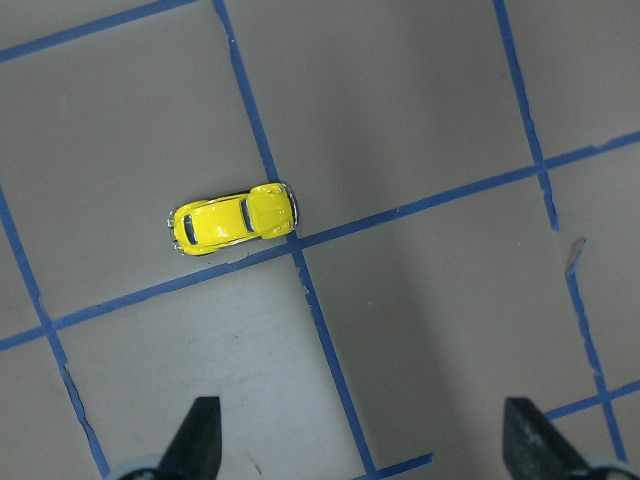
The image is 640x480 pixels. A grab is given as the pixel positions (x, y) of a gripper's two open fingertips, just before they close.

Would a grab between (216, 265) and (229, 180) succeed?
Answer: Yes

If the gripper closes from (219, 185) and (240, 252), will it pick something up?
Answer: Yes

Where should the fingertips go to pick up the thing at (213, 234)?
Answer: [[224, 184], [243, 252]]

